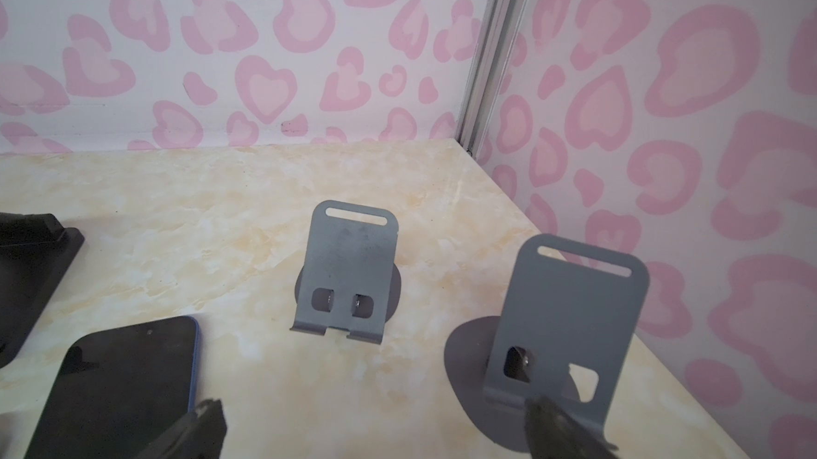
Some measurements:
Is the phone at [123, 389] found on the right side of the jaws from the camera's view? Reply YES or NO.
NO
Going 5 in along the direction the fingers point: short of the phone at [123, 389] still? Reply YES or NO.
NO
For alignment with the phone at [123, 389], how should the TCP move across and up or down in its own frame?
left by 5.3 in, then down by 2.3 in
